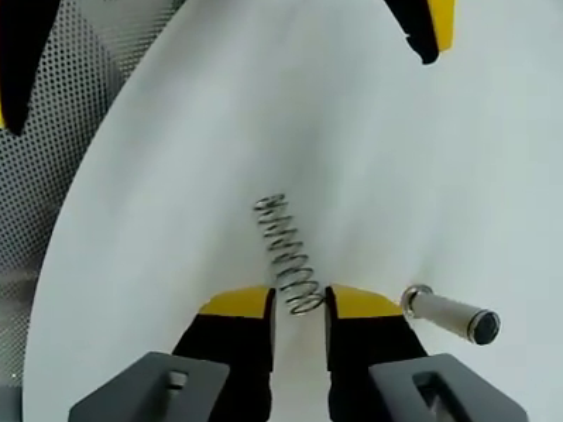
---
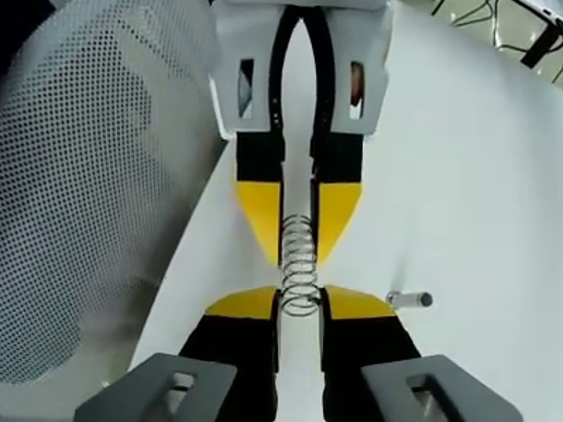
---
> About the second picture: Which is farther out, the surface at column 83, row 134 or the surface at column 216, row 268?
The surface at column 216, row 268.
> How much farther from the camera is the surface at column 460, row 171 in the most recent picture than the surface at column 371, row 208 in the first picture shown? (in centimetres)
15.3 cm.
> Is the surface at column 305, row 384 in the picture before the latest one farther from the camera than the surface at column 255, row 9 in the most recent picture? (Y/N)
Y.
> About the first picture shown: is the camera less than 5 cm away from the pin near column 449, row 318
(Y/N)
N.
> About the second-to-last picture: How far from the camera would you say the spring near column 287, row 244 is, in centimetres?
13.5 cm.
